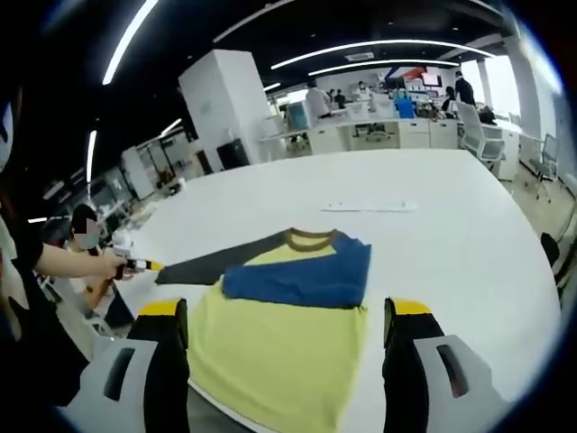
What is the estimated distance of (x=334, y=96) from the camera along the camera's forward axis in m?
5.359

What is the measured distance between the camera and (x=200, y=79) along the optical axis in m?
2.340

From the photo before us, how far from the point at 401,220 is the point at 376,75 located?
21.826 feet

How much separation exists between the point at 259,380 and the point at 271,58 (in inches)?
212.69

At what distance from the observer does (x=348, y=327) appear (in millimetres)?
261

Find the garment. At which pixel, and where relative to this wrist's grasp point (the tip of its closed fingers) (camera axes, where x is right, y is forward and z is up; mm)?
(288, 315), offset (-4, 187, -122)

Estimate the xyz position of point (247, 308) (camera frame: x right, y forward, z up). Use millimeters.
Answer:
(-76, 353, -184)

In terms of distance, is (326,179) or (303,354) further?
(326,179)

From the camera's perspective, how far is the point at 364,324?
0.253 meters

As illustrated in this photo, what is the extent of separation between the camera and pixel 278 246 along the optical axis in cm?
49.1

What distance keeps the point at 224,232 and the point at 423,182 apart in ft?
2.386

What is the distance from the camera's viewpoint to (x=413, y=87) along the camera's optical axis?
3573 millimetres

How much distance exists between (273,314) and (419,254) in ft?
1.054

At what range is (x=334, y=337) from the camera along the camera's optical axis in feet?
0.831

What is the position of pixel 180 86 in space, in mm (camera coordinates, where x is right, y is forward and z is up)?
(-1928, 2532, 2435)

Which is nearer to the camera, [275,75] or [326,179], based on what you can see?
[326,179]

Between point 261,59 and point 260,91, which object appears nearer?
point 260,91

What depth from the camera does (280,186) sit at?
84.8 cm
